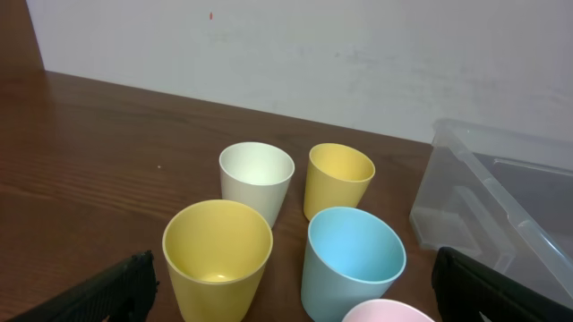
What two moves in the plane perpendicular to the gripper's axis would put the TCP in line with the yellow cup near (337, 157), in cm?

6.0 to the right, then 8.1 down

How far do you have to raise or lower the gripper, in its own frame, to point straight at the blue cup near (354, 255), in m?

0.126 down

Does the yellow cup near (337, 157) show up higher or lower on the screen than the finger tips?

higher

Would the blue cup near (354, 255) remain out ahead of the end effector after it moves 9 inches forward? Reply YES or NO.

NO

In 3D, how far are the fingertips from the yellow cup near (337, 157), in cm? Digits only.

27.1

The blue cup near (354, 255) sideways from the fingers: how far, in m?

0.063 to the right

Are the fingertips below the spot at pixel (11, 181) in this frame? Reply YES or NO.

YES

